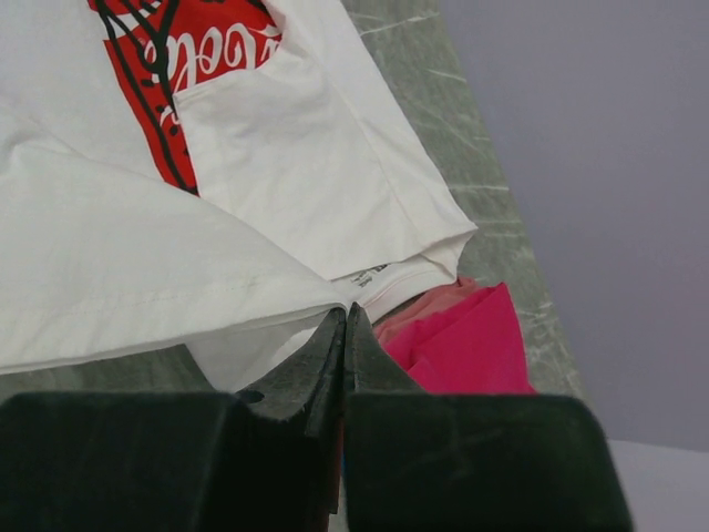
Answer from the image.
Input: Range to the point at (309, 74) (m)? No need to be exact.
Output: Along the camera's viewing axis, the point at (309, 74) is 0.42 m out.
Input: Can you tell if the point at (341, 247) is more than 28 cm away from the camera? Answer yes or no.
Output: Yes.
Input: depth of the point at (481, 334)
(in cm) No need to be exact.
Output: Along the camera's viewing axis, the point at (481, 334) is 40 cm out.
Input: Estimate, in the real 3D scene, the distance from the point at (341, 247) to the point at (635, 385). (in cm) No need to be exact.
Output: Going straight from the point at (341, 247) to the point at (635, 385) covers 41 cm.
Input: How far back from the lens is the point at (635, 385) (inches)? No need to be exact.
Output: The estimated depth of the point at (635, 385) from the camera is 21 in.
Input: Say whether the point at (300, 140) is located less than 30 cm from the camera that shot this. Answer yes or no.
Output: No.
